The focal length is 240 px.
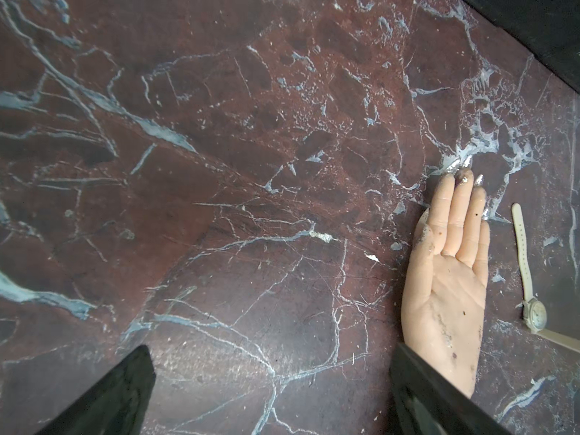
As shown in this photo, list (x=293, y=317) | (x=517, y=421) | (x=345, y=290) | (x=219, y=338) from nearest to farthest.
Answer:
(x=219, y=338) → (x=293, y=317) → (x=345, y=290) → (x=517, y=421)

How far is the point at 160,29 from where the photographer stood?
13.9 cm

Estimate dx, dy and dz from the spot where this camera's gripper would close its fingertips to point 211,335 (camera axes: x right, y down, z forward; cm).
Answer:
(-4.4, 2.2, 6.1)

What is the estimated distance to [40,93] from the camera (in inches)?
4.54

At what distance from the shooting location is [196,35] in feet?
0.48

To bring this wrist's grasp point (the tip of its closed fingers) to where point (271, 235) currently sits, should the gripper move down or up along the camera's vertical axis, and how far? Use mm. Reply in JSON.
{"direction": "up", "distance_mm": 38}

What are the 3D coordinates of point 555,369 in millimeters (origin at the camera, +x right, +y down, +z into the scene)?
(350, 189, 353)

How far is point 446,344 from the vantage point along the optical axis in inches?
7.67

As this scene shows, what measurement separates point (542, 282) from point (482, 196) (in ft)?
0.65

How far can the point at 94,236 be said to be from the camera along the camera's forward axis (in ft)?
0.42

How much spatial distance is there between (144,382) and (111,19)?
17.3cm

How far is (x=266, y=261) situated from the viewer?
17.1 centimetres

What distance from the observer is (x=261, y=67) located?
0.547 ft

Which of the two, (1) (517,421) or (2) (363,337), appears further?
(1) (517,421)

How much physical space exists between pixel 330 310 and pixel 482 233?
0.16 metres

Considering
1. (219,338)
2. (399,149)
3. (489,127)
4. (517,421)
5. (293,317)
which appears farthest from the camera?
(517,421)

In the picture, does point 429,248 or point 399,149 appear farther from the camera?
point 399,149

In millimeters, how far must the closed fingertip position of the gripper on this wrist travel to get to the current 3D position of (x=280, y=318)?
84

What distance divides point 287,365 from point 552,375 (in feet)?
1.30

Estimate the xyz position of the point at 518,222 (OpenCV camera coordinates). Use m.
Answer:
(0.262, 0.005, 0.304)

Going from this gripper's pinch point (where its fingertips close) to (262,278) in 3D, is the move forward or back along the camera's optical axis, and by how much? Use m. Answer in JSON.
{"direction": "forward", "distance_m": 0.075}

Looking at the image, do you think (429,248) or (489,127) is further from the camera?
(489,127)

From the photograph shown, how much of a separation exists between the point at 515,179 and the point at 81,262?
1.371 feet

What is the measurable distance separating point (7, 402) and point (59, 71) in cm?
16.2

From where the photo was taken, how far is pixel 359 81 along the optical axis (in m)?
0.20

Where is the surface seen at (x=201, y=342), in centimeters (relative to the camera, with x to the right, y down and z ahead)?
(-5.8, 7.6, 15.3)

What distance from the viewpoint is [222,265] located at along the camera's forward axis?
0.16 m
